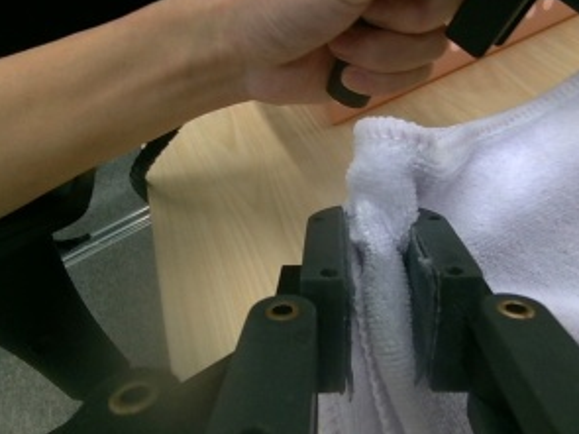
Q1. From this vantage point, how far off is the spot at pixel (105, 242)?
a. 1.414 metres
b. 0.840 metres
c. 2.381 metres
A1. a.

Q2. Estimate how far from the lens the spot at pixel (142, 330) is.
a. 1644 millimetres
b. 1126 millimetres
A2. b.

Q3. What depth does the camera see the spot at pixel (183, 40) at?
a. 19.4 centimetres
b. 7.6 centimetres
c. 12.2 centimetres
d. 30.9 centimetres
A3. a.

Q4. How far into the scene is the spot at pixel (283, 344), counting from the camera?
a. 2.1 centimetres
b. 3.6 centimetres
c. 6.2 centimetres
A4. c.

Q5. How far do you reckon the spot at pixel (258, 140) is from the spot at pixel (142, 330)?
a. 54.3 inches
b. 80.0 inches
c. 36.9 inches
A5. c.

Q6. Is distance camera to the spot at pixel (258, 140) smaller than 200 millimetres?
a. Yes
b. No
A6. b.

